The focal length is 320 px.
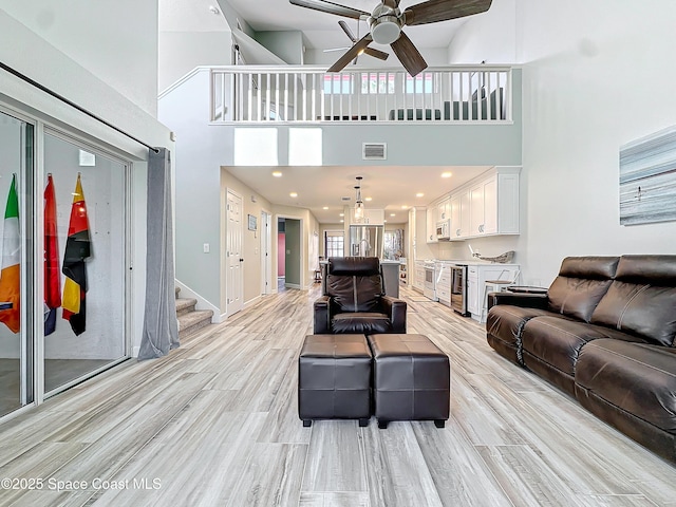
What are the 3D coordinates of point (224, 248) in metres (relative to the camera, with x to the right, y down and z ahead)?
(-1.81, -0.08, 5.07)

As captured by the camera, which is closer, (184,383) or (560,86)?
(184,383)

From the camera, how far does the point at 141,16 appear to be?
3.30m

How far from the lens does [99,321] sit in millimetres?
3006

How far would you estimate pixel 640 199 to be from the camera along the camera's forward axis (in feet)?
9.14

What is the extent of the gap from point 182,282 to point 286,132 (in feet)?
9.15

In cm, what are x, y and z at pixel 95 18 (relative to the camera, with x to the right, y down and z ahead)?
(-206, -200, 270)

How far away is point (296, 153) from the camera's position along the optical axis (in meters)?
4.77

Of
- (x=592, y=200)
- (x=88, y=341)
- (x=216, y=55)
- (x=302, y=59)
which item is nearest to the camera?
(x=88, y=341)

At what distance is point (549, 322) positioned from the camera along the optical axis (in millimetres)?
2586

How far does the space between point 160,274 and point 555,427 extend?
3.53m

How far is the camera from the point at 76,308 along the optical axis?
108 inches

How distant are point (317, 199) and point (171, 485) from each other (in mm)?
6780

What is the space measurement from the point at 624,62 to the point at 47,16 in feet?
15.7

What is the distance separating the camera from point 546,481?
149cm

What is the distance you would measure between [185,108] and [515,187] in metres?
5.14

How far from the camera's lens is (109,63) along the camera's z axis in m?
2.87

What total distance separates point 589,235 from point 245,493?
3891 millimetres

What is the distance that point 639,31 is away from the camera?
2816 mm

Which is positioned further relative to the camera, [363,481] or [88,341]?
[88,341]

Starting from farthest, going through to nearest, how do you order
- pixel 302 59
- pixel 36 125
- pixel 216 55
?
pixel 302 59 → pixel 216 55 → pixel 36 125

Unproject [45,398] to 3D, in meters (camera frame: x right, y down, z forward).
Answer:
(-2.11, 1.05, 2.29)

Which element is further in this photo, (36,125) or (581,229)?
(581,229)
